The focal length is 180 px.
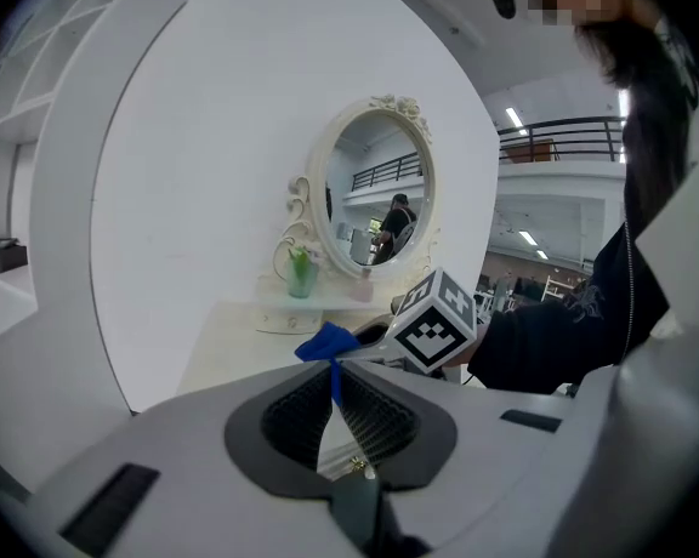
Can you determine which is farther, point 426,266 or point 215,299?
point 426,266

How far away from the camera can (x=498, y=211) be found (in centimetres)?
332.9

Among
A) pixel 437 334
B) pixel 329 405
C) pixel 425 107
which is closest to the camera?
pixel 329 405

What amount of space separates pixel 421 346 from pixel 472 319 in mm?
59

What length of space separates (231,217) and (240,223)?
3.4 centimetres

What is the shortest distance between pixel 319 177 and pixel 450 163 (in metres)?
0.633

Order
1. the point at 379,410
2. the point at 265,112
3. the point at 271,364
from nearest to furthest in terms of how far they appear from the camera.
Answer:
1. the point at 379,410
2. the point at 271,364
3. the point at 265,112

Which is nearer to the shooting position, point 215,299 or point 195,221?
point 195,221

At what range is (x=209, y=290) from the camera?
0.487 m

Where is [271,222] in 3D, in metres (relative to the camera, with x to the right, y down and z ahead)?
(-0.238, -0.171, 0.514)

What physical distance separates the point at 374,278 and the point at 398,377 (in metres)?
0.577

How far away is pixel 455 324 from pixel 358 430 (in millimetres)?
119

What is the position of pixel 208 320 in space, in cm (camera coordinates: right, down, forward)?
(-36.3, 11.3, 39.8)

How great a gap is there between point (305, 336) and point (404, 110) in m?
0.826

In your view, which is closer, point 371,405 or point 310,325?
point 371,405

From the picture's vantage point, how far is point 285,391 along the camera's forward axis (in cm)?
7.1

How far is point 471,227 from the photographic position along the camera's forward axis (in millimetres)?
887

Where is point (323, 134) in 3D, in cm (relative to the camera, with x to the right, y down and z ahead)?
(-7.5, -42.8, 44.7)

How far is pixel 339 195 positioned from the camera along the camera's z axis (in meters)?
0.553

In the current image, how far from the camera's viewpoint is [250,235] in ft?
1.641

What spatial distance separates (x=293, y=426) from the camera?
2.72 inches

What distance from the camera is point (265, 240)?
52.2 centimetres

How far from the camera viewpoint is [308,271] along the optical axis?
1.512 ft
